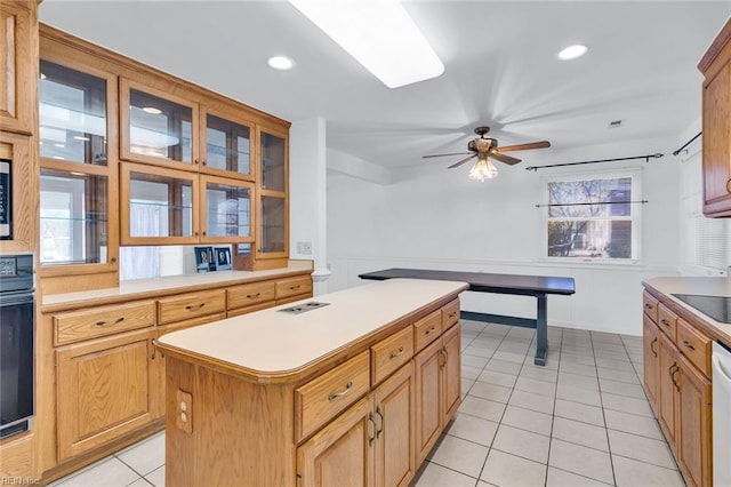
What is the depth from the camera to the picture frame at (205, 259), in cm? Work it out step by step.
Opposite edges: (205, 246), (205, 272)
Real span across the line of sight ≈ 24.4 cm
Apparent span = 272 − 246 = 26 px
Focal length ≈ 350 px
Depth = focal length × real span ÷ apparent span = 350 × 24.4 ÷ 26 = 328.5 cm
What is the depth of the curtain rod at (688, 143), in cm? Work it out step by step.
Opposite edges: (672, 155), (702, 133)
Real span across the line of sight ≈ 36.9 cm
Apparent span = √((702 − 672)² + (155 − 133)²) = 37 px
Depth = focal length × real span ÷ apparent span = 350 × 36.9 ÷ 37 = 349.1 cm
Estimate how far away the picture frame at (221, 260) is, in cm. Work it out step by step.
Opposite edges: (222, 246), (222, 270)
Real span across the line of sight ≈ 24.3 cm
Apparent span = 270 − 246 = 24 px
Depth = focal length × real span ÷ apparent span = 350 × 24.3 ÷ 24 = 354.4 cm
